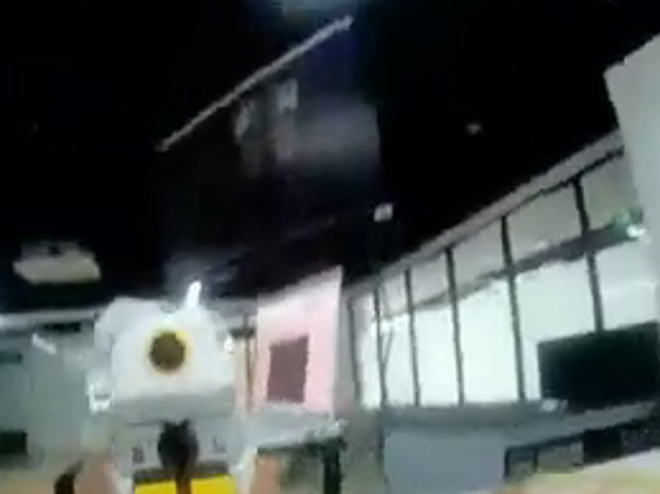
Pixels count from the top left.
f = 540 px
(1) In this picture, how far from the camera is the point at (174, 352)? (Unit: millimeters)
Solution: 304 millimeters
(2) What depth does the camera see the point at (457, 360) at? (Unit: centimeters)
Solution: 541.2 centimeters
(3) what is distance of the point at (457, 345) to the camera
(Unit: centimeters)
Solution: 543.7 centimeters
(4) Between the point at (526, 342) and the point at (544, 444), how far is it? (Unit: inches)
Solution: 93.6 inches
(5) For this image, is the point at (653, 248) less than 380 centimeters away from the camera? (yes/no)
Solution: Yes
